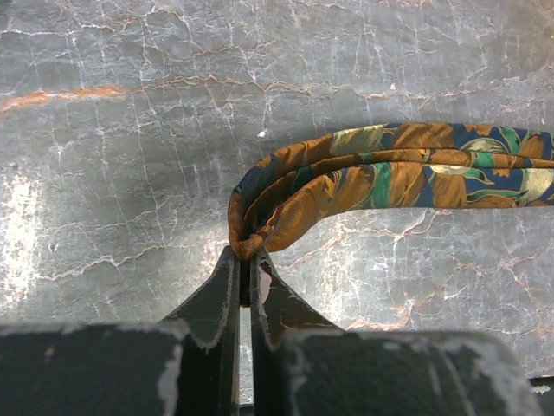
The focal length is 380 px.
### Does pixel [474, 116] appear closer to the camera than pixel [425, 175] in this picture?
no

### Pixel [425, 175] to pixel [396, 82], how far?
67 millimeters

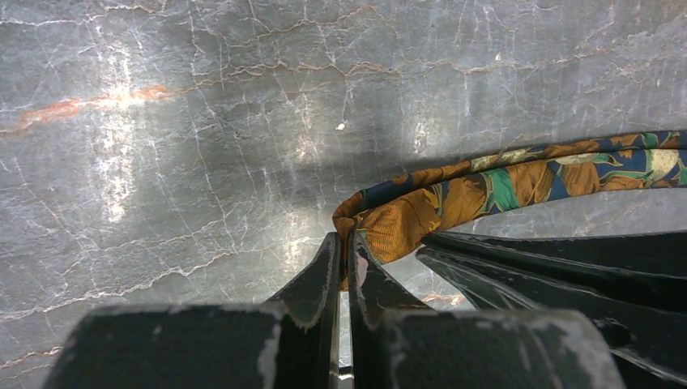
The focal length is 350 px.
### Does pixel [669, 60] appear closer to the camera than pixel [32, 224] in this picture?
no

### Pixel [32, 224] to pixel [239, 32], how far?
117 millimeters

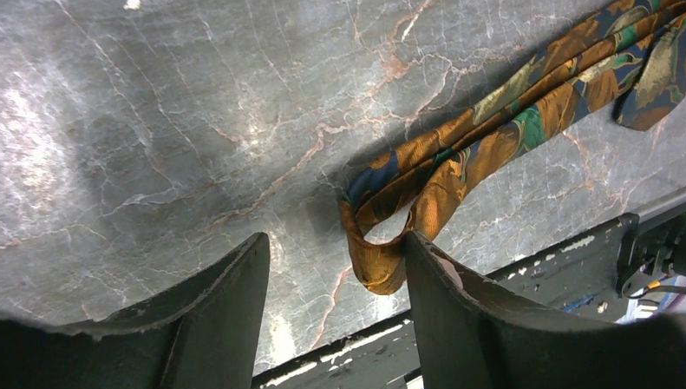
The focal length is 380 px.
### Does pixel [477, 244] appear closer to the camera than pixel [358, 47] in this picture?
no

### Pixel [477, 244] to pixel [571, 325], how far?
186 millimeters

